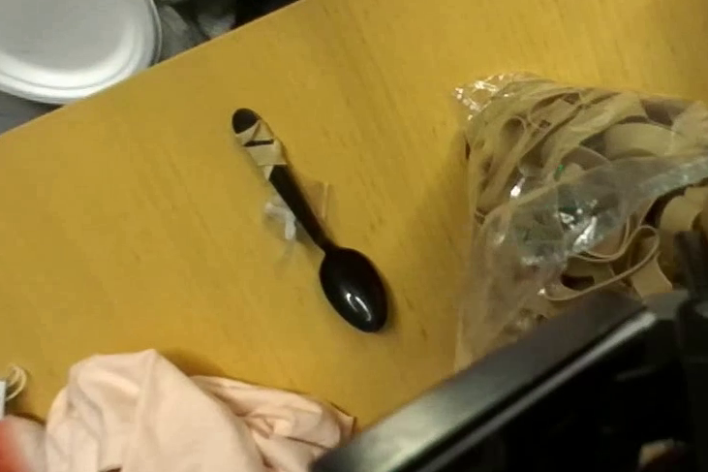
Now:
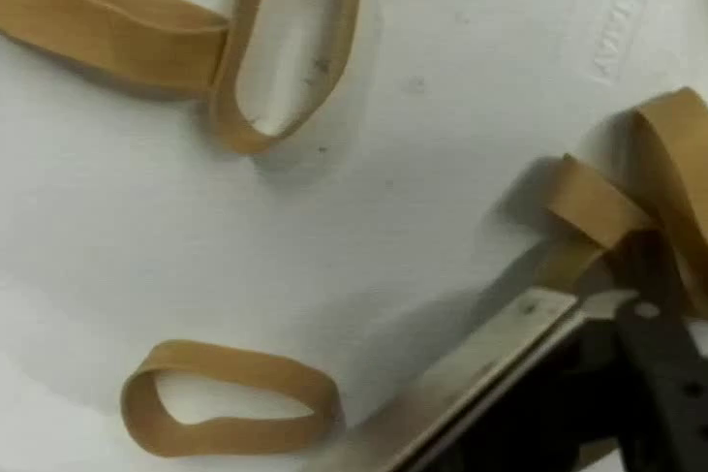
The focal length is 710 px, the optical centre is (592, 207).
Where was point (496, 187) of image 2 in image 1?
out of view
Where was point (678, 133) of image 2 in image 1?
out of view
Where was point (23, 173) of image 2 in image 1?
out of view
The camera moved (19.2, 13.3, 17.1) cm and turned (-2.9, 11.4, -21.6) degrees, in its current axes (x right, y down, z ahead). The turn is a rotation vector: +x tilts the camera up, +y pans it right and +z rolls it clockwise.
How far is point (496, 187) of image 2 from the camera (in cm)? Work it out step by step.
Same point in image 1: out of view, so can't triangulate
Estimated depth ≈ 17.5 cm
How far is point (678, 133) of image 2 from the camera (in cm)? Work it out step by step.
Same point in image 1: out of view, so can't triangulate
Estimated depth ≈ 15.5 cm
